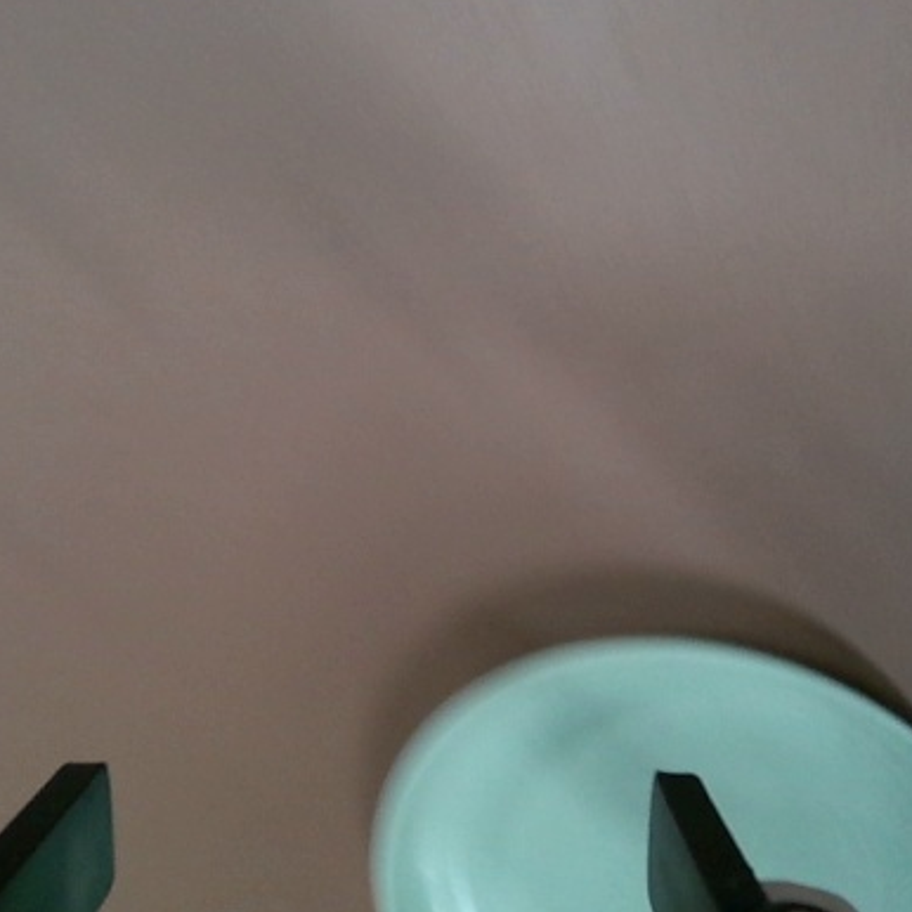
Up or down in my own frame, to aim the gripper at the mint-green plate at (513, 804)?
down
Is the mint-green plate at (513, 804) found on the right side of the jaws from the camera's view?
yep
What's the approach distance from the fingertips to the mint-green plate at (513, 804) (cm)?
14.5
